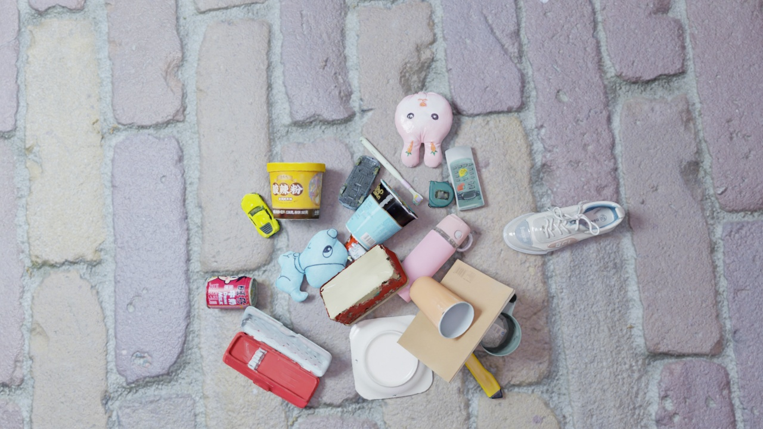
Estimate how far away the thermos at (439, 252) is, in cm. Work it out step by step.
Opposite edges: (397, 294), (468, 226)
True size parallel to the image plane ≈ 20.2 cm
Size in the image = √((468 − 397)² + (294 − 226)²) = 98 px
Focal length ≈ 550 px
Distance from the camera = focal length × true size ÷ size in the image = 550 × 20.2 ÷ 98 = 113.4 cm
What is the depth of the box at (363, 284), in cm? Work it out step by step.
Opposite edges: (326, 312), (398, 258)
True size parallel to the image plane ≈ 17.5 cm
Size in the image = √((398 − 326)² + (312 − 258)²) = 90 px
Distance from the camera = focal length × true size ÷ size in the image = 550 × 17.5 ÷ 90 = 106.9 cm
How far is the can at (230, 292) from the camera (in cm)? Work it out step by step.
Opposite edges: (205, 293), (256, 293)
True size parallel to the image plane ≈ 10.4 cm
Size in the image = 256 − 205 = 51 px
Distance from the camera = focal length × true size ÷ size in the image = 550 × 10.4 ÷ 51 = 112.2 cm
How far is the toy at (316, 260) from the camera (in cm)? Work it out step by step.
Opposite edges: (277, 288), (338, 239)
True size parallel to the image plane ≈ 16.2 cm
Size in the image = √((338 − 277)² + (288 − 239)²) = 78 px
Distance from the camera = focal length × true size ÷ size in the image = 550 × 16.2 ÷ 78 = 114.2 cm
